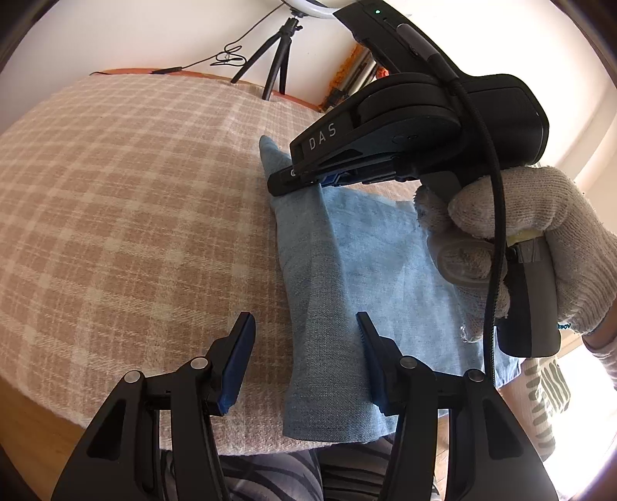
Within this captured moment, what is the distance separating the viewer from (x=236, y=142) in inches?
9.79

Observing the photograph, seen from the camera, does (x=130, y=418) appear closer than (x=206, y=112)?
Yes

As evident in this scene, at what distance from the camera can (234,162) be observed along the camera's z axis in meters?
0.225

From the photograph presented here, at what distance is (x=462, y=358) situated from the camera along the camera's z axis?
191mm

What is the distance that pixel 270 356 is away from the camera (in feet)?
0.435

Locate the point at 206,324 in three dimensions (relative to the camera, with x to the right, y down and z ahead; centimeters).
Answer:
(-5.7, 3.9, 12.7)

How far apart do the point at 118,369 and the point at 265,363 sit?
0.087m

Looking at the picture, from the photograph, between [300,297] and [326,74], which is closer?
[300,297]

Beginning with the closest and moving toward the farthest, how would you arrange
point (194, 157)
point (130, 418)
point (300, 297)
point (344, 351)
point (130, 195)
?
1. point (130, 418)
2. point (344, 351)
3. point (300, 297)
4. point (130, 195)
5. point (194, 157)

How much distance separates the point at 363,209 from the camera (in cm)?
25.0

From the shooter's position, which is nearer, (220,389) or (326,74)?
(220,389)

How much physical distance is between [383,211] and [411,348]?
15.7 centimetres

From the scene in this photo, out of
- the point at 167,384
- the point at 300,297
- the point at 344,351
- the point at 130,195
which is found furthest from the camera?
the point at 130,195

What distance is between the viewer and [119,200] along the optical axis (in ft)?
0.465

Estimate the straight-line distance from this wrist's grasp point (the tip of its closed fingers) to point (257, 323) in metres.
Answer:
0.031

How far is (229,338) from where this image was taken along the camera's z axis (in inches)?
3.63

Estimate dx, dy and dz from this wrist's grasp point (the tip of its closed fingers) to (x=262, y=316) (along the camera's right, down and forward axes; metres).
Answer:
(-0.026, 0.003, 0.015)

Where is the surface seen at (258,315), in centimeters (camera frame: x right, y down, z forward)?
(-2.9, 3.6, 14.5)

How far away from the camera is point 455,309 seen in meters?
0.231

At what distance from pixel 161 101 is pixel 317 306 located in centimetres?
36.2

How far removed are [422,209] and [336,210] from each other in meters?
0.137

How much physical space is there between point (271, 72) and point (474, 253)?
46.8 centimetres

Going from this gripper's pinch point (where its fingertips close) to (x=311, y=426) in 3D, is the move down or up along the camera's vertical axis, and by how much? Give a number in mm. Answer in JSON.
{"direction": "down", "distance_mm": 34}

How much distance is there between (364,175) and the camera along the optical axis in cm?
15.0

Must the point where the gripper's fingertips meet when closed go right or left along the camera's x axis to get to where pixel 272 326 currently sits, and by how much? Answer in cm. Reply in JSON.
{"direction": "left", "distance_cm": 2.0}

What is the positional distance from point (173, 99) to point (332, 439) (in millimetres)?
424

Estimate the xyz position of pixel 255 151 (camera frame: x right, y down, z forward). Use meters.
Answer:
(-0.057, -0.124, 0.255)
